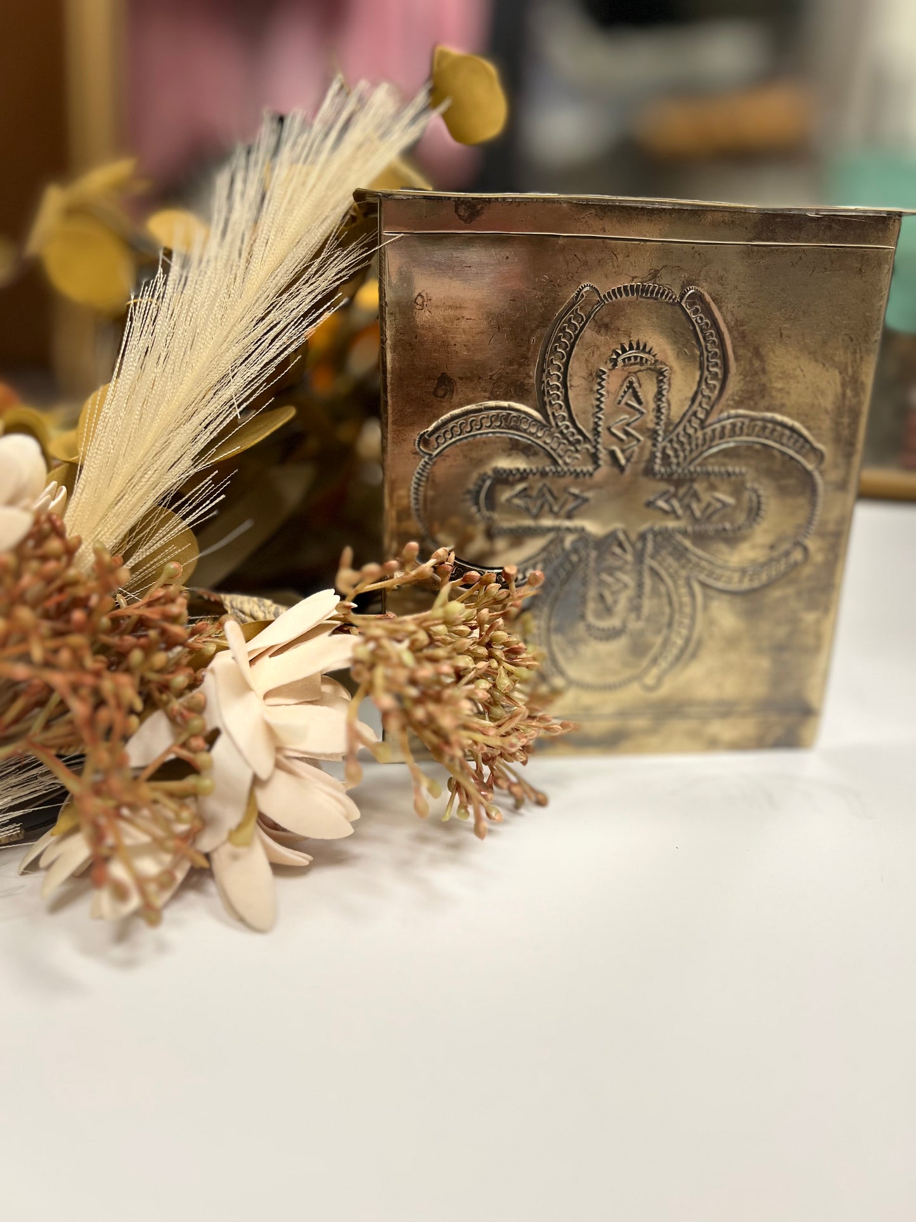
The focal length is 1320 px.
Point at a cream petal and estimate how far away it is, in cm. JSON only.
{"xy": [224, 793], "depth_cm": 27.0}
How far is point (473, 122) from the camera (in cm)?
36.0
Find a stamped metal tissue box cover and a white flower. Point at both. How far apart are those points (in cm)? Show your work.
Stamped metal tissue box cover: at (641, 441), depth ~ 33.0 cm
White flower: at (270, 752), depth ~ 27.2 cm
Gap across the image ~ 11.1 cm
Depth gap = 33.0 - 27.2 = 5.8 cm
Straight-line distance = sqrt(gap across the image**2 + depth gap**2) = sqrt(11.1**2 + 5.8**2) = 12.5 cm
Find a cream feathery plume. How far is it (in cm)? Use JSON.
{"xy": [231, 308], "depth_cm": 30.8}
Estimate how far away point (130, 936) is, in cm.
27.4
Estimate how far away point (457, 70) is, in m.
0.353
